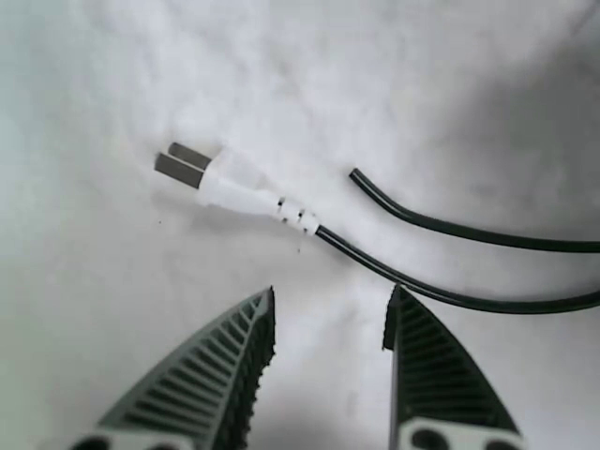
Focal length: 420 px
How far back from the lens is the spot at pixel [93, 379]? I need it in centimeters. It's 16.7 centimeters away.
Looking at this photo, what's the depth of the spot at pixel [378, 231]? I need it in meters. 0.139 meters.
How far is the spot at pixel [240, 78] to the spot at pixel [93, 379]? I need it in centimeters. Looks like 12.8 centimeters.
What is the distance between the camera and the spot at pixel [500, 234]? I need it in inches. Estimated at 5.2 inches.
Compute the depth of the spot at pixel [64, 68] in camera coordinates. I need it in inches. Close to 5.8 inches.
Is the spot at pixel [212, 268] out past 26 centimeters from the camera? no
